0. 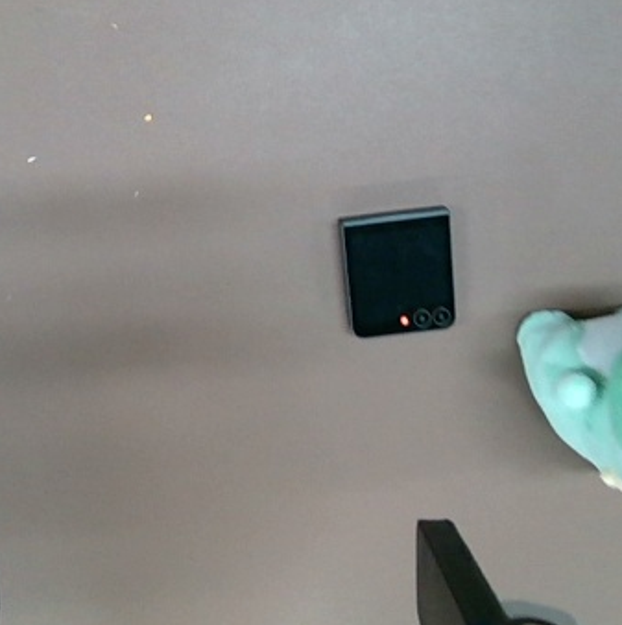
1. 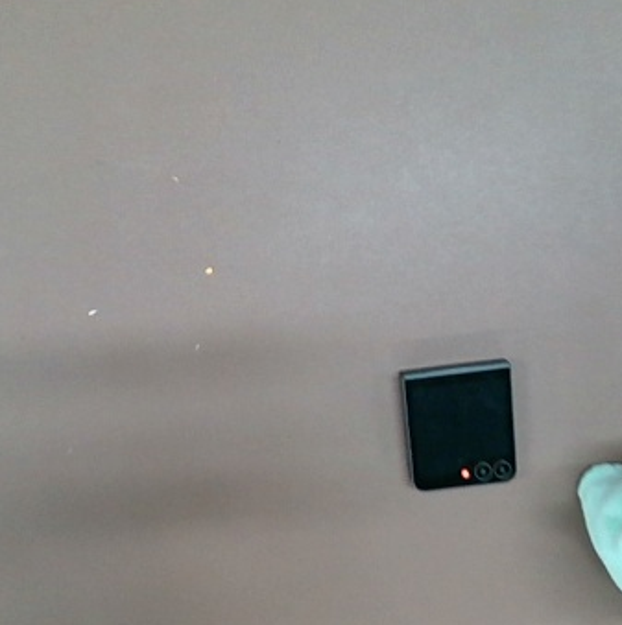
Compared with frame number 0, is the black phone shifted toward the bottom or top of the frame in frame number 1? Bottom
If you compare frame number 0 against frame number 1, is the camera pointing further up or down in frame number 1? Up
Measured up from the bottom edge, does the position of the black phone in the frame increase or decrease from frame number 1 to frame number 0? Increase
